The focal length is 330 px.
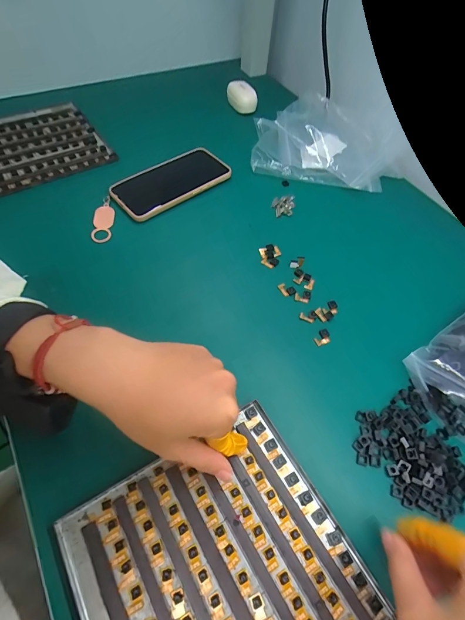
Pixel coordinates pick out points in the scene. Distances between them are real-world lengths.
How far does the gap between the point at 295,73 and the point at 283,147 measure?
414 mm

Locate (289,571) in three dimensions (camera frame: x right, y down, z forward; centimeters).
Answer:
(4.1, 18.9, 23.7)

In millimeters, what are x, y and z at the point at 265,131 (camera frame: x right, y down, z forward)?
(54, -289, 532)

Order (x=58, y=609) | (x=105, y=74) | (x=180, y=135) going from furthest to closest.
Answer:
(x=180, y=135) > (x=105, y=74) > (x=58, y=609)

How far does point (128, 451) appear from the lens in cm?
26.7

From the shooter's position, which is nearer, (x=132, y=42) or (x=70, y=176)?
(x=70, y=176)

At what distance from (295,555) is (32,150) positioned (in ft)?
1.92

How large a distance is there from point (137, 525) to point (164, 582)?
4.1 cm

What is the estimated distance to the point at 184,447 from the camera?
0.734 ft

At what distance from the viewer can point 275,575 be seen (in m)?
0.24

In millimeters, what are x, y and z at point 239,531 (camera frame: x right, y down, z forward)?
(6, 168, 248)

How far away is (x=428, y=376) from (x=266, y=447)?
164 millimetres

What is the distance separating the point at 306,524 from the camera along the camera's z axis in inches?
9.96

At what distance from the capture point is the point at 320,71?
0.58 m

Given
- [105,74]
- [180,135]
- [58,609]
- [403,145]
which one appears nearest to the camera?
[58,609]

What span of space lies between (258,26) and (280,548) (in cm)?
78.9

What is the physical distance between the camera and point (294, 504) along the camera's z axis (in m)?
0.26

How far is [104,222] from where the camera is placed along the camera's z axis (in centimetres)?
41.0

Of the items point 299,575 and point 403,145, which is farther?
point 403,145

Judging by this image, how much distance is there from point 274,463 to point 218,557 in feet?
0.26

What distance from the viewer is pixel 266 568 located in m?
0.24

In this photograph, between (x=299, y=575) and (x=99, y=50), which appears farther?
(x=99, y=50)

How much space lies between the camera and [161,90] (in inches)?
26.89
